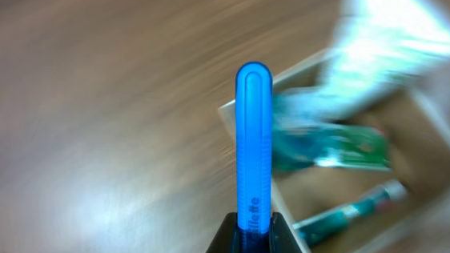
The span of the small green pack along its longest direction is 84 millimeters.
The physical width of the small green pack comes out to 53 millimeters.
